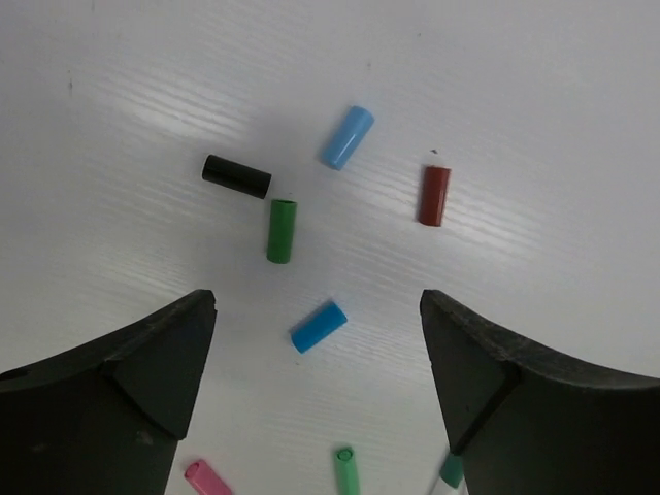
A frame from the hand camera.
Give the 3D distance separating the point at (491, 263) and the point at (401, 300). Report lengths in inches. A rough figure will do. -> 2 inches
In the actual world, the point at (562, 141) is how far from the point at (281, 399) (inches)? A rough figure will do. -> 8 inches
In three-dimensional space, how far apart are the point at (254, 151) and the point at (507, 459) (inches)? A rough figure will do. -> 6 inches
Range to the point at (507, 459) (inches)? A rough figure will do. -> 3 inches
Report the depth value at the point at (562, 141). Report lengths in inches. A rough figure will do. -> 9 inches
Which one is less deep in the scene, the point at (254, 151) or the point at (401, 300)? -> the point at (254, 151)
